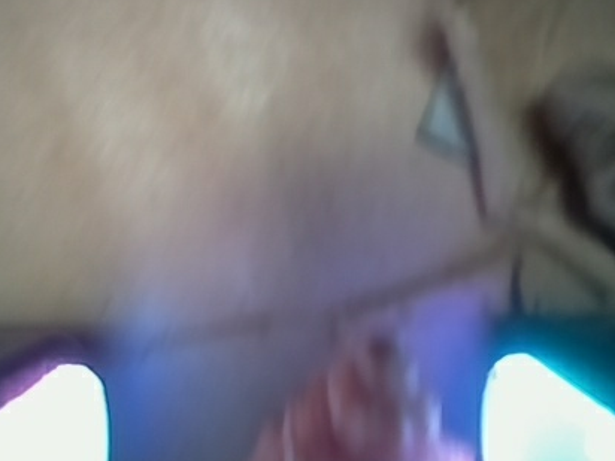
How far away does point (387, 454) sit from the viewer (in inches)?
2.62

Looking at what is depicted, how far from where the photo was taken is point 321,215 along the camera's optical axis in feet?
0.21

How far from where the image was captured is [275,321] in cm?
6.6

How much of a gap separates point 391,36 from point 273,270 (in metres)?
0.03

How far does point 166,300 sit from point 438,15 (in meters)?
0.05

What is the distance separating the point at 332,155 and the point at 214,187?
0.63 inches

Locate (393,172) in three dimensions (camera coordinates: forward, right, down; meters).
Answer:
(0.065, 0.011, -0.008)

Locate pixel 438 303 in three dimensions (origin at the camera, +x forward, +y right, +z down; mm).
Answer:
(66, 17, 10)

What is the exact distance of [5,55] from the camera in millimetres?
61

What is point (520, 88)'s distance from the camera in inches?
2.47

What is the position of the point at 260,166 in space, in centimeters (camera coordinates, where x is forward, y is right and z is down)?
(6.4, -0.6, -0.8)

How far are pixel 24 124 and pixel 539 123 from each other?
2.68 inches

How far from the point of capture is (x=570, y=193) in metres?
0.06

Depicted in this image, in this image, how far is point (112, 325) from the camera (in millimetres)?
66

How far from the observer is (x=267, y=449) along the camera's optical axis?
6.8cm

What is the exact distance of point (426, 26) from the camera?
2.47 inches

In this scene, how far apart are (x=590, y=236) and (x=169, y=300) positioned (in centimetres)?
5.5
